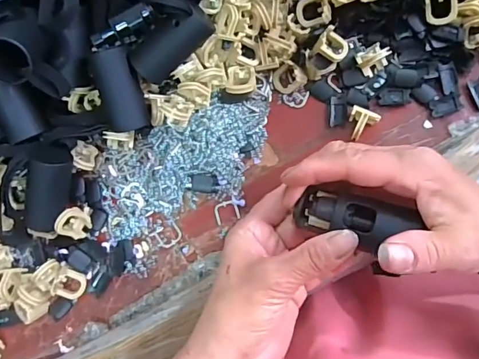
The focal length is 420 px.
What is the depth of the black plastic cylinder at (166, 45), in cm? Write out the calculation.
Edges: (138, 75), (204, 13)
Physical size ≈ 6.4 cm
Size in the image = √((204 − 138)² + (75 − 13)²) = 91 px
Distance = focal length × physical size / size in the image = 420 × 6.4 / 91 = 29.5 cm
